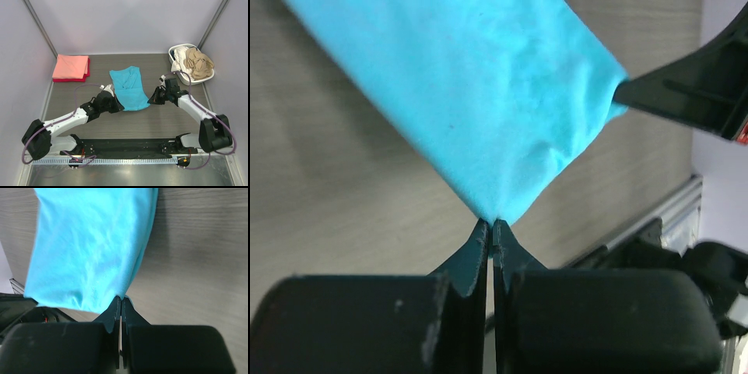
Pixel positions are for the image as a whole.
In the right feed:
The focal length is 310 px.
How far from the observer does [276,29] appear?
0.166 metres

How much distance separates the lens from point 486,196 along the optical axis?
15.7 cm

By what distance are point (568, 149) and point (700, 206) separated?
2.016 ft

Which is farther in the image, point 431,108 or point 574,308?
point 431,108

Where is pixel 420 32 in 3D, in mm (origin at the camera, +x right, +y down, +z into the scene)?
(-51, -99, 193)

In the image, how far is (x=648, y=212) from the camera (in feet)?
1.660

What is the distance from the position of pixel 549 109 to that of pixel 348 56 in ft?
0.429

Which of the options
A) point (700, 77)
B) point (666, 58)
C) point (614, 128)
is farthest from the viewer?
point (666, 58)

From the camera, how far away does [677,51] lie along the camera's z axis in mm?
481

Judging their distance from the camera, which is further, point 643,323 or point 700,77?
point 700,77

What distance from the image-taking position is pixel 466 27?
0.212 m

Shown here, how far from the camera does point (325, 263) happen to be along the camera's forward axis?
7.93 inches

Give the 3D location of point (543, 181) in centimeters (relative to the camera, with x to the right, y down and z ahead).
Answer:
(2.6, -0.5, 18.3)

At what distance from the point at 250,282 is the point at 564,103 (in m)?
0.231

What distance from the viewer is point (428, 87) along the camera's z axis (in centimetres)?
18.6

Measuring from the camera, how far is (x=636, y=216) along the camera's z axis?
48.2cm

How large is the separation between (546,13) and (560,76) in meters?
0.056
